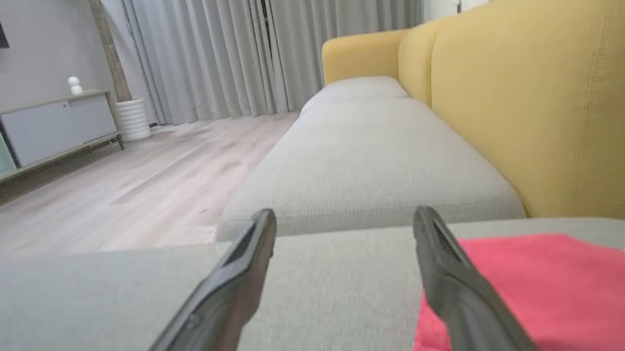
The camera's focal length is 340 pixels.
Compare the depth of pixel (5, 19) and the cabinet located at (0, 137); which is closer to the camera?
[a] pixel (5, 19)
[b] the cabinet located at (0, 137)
b
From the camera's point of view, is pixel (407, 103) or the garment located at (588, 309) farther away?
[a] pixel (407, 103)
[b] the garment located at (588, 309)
a
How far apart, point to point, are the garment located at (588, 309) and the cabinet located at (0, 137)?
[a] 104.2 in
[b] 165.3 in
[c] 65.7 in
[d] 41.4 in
a
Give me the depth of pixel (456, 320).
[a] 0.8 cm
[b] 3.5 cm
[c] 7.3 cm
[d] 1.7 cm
c
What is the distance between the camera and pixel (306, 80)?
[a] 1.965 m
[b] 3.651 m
b
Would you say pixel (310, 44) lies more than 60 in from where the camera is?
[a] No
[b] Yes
b
